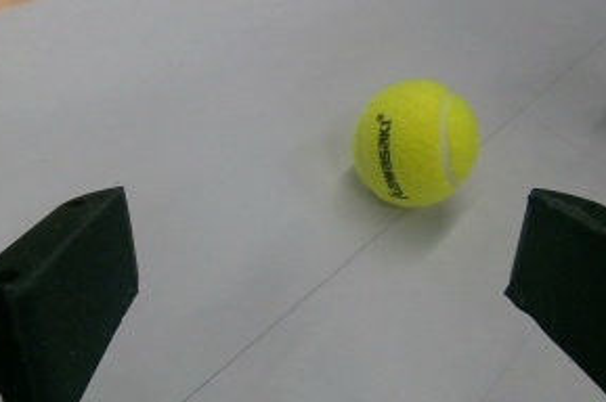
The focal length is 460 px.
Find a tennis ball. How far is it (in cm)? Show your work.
Location: (414, 147)
Edge pixels: (415, 80), (415, 206)
Size in pixels = 206 - 80 = 126 px
Actual size ≈ 6.3 cm
Depth = focal length × actual size / size in pixels = 460 × 6.3 / 126 = 23.0 cm
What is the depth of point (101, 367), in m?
0.192
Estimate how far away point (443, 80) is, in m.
0.343
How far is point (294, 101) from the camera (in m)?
0.305
